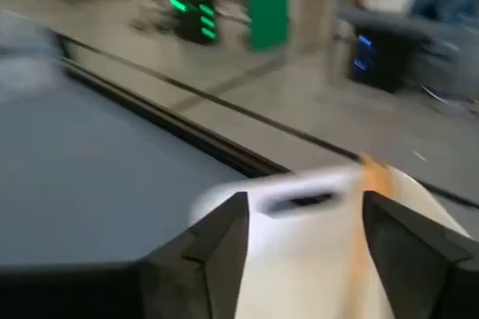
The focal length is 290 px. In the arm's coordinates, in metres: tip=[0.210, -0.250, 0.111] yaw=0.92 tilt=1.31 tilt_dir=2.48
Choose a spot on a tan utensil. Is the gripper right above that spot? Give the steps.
Tan utensil: pixel (372, 181)
Spot straight below the gripper: below the image
Error right in the image: about 0.058 m
Error up in the image: about 0.073 m
Image right, in the arm's axes = (cos(yaw), sin(yaw)) = (cos(0.92), sin(0.92)) = (0.606, 0.796)
Image up, in the arm's axes = (-sin(yaw), cos(yaw)) = (-0.796, 0.606)
Move = error right * image right + error up * image up = 0.058 * (0.606, 0.796) + 0.073 * (-0.796, 0.606) = (-0.023, 0.090) m
Goal = tip + move = (0.210, -0.250) + (-0.023, 0.090) = (0.187, -0.160) m
Length of the move = sqrt((-0.023)^2 + 0.090^2) = 0.093 m
Lined up (within 0.02 m)? 0.093 >= 0.02, so no
